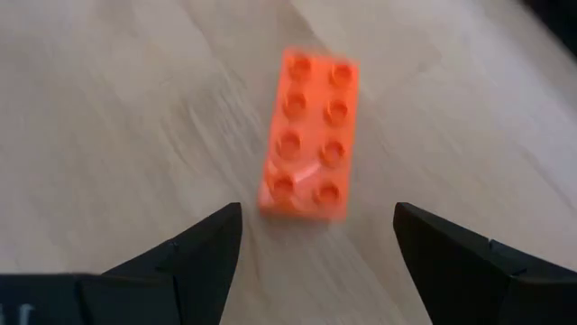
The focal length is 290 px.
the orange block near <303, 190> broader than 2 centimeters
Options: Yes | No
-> Yes
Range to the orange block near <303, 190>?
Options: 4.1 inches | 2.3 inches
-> 4.1 inches
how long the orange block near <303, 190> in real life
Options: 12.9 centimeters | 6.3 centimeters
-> 6.3 centimeters
